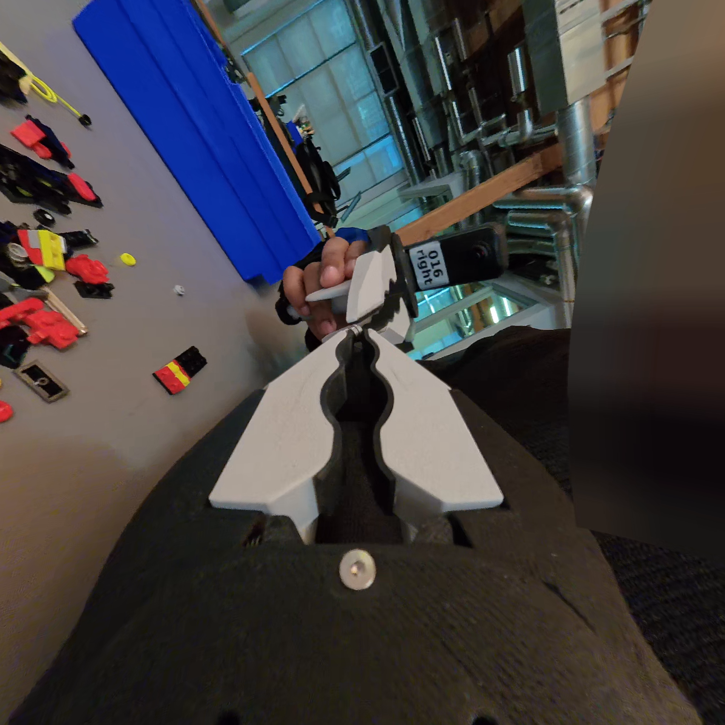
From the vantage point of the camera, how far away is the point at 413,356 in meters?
4.969

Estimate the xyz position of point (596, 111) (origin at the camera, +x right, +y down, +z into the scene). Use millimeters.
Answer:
(1793, -1924, 2328)

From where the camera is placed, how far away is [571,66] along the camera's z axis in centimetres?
197.2

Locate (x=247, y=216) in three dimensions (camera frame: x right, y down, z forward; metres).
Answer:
(-0.133, -0.169, 0.353)

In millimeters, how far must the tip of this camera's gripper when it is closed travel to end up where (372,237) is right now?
90

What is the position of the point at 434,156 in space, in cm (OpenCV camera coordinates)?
(112.1, -320.4, 474.0)

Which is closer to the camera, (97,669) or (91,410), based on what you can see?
(97,669)

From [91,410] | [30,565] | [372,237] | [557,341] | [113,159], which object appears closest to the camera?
[30,565]

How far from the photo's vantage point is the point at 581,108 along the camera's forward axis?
2101mm

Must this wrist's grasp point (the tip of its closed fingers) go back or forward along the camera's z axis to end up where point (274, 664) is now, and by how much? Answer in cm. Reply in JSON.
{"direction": "back", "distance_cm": 11.2}

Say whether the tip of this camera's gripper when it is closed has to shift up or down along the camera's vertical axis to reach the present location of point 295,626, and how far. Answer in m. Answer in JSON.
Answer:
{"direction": "down", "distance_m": 0.053}

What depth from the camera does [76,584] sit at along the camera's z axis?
0.102m

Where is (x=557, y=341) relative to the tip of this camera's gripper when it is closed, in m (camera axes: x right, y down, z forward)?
(0.209, -0.008, 0.172)

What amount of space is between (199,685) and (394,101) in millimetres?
6408

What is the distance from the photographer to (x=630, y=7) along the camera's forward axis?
2055 millimetres

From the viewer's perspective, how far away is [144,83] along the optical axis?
29.8cm

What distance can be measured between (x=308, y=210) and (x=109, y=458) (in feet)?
5.574

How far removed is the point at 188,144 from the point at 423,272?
11.17 inches

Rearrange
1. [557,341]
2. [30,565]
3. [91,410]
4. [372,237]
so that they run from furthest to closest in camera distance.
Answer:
[557,341] → [372,237] → [91,410] → [30,565]

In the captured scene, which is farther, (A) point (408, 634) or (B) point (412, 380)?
(B) point (412, 380)

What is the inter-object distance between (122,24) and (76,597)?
0.445 m

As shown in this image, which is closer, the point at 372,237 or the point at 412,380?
the point at 412,380

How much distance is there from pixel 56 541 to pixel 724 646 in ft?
0.894

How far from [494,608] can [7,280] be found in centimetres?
19.1

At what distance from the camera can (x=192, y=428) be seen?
18.4 centimetres

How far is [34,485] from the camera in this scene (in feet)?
0.341

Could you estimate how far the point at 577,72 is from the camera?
1.987 m
